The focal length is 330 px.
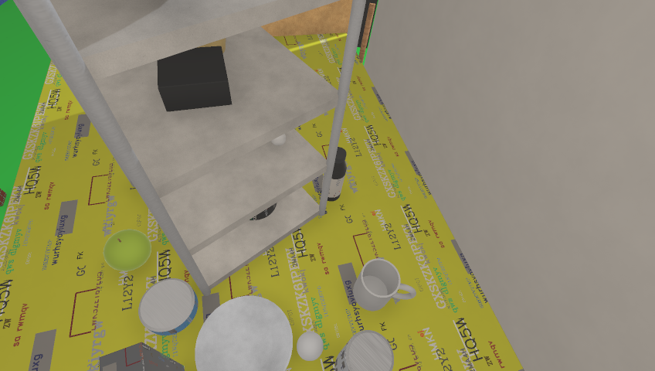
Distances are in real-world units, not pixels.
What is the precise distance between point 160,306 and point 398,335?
1.309 feet

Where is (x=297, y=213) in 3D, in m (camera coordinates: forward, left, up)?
(0.677, 0.060, -0.057)

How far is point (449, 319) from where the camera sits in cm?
60.4

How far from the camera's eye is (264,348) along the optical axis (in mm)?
541

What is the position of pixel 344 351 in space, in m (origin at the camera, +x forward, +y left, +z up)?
(0.463, -0.023, -0.230)

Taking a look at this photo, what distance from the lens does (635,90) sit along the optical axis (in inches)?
17.14

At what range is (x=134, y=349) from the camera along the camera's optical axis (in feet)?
1.18

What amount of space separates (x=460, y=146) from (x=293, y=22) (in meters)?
0.64

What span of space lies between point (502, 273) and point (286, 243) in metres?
0.47

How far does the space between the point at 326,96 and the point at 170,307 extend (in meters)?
0.41

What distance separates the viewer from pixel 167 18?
25.0 centimetres

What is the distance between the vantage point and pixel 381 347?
451mm

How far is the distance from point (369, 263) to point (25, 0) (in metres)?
0.52

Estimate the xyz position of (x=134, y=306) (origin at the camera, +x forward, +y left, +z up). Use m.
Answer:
(0.561, 0.324, -0.203)

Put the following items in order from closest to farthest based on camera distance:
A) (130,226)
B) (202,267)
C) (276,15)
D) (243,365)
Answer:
(276,15) → (243,365) → (202,267) → (130,226)

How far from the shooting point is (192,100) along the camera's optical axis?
394mm

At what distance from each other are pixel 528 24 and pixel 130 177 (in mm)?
645

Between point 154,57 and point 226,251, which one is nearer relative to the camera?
point 154,57

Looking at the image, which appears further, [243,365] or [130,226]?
[130,226]

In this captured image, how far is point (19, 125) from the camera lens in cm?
192.8

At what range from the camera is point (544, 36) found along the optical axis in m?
0.55

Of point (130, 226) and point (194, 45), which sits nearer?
point (194, 45)

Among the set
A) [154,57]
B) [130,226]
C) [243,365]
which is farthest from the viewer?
[130,226]
